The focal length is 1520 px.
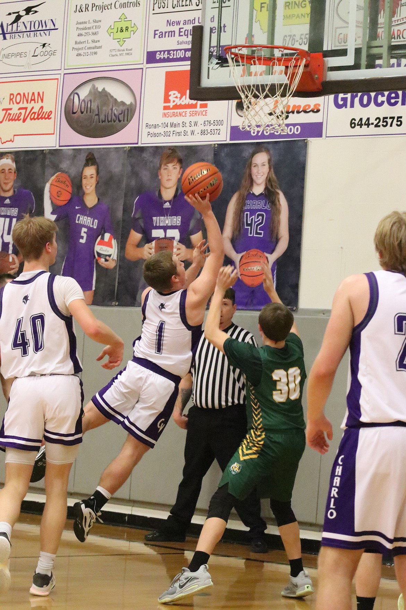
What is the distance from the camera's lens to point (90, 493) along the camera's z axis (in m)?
14.9

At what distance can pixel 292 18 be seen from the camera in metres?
10.7

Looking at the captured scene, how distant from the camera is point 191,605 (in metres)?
9.15

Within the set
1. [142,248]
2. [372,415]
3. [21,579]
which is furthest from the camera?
[142,248]

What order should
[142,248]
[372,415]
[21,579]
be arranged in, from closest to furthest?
1. [372,415]
2. [21,579]
3. [142,248]

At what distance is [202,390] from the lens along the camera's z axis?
12.8 m

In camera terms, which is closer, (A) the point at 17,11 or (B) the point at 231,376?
(B) the point at 231,376

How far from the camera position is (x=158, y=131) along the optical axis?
50.1 feet

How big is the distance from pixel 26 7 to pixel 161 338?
6734mm

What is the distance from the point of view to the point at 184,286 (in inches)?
545

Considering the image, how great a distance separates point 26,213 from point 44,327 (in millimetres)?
7537

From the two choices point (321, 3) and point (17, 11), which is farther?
point (17, 11)

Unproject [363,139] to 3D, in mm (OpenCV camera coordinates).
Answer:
(1425, -1469, 13477)

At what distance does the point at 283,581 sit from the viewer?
10828mm

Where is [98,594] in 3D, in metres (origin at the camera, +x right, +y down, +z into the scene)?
(-0.63, 1.75, 9.20)

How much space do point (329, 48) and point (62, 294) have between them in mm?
2900

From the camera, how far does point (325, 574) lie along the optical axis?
19.2 ft

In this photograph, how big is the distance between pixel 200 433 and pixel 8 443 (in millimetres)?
4213

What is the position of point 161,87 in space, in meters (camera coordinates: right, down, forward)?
(-0.41, -2.19, 15.29)

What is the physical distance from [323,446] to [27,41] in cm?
1091

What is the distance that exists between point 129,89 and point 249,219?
7.49 feet

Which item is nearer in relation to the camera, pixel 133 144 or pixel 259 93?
pixel 259 93

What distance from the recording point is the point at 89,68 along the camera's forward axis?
16.0 metres
